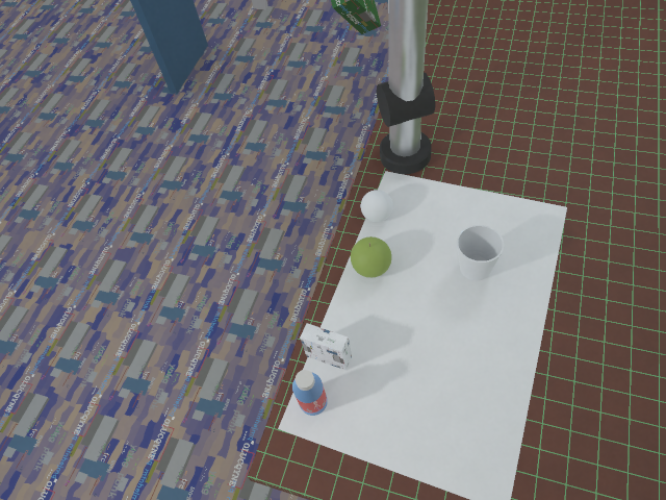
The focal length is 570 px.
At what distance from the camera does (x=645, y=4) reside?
1.500 m

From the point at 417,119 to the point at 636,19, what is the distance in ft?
2.446

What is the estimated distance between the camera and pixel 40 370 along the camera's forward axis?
2.033 metres

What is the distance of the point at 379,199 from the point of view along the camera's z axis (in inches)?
45.20

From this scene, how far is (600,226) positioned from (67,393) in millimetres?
1777

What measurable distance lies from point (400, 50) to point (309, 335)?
1.738ft

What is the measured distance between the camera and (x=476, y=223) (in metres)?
1.169

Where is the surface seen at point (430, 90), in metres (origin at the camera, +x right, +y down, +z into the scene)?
(0.191, -0.313, 1.116)

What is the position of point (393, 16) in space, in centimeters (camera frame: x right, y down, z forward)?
(10.3, -39.6, 96.3)

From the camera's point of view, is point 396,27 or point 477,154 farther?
point 477,154

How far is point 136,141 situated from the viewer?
2667mm

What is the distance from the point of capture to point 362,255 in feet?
3.514

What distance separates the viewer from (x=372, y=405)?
3.210 feet

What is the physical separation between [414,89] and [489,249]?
0.339m

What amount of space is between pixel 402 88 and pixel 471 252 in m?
0.345

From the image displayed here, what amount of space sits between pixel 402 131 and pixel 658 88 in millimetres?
633

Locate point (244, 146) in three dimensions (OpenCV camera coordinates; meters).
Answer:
(-0.406, -0.472, 2.568)

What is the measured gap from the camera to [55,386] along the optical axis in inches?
78.30

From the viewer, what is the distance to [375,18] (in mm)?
1462
